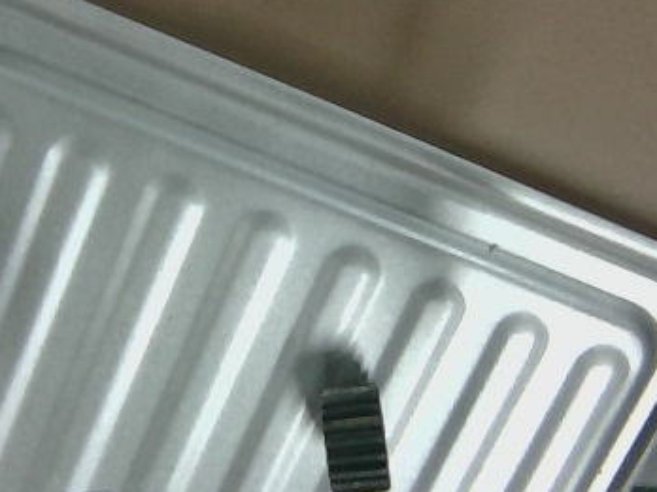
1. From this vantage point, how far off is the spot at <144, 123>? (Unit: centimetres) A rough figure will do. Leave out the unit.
17
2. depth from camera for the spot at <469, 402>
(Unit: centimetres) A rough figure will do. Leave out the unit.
20
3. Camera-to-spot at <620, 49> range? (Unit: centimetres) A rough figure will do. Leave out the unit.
18
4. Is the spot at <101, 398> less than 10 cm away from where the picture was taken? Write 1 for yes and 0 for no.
0
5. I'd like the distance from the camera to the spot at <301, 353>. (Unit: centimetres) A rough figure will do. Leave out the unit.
19
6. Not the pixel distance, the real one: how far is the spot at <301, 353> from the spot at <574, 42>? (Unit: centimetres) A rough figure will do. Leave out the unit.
9
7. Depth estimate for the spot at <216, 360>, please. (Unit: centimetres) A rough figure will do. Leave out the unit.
19
